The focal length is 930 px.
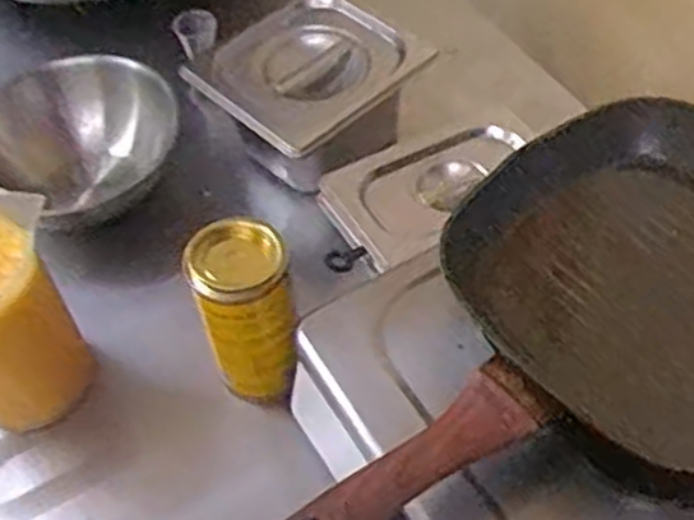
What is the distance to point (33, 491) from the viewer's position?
27.62 inches

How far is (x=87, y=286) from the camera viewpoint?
0.82 m

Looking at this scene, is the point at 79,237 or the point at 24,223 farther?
the point at 79,237

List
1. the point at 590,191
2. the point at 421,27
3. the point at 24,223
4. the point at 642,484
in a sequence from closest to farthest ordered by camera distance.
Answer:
1. the point at 642,484
2. the point at 590,191
3. the point at 24,223
4. the point at 421,27

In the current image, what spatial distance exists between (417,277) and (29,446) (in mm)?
330

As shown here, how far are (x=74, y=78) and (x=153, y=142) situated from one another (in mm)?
128

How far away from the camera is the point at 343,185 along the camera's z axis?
74.7 cm

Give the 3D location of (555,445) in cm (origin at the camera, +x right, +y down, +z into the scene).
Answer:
(12.2, 10.8, 54.1)

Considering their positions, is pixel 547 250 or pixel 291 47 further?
pixel 291 47

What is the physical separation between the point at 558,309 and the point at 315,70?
0.39 metres

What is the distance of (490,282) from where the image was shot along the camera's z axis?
1.885ft

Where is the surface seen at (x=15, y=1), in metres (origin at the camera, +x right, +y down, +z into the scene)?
(-0.387, -0.302, 1.098)

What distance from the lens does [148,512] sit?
710mm

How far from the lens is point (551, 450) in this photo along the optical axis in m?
0.54

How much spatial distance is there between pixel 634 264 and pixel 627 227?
26 mm

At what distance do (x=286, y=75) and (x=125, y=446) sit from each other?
0.36 metres

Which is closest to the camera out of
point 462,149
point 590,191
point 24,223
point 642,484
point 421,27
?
point 642,484

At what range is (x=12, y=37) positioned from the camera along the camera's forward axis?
119.0 cm

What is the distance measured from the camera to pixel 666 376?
56.2 centimetres

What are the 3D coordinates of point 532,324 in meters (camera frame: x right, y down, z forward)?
(0.114, 0.039, 0.569)

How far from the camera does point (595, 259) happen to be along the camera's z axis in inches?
23.30

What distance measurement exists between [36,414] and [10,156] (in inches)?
10.93

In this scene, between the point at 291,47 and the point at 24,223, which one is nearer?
the point at 24,223
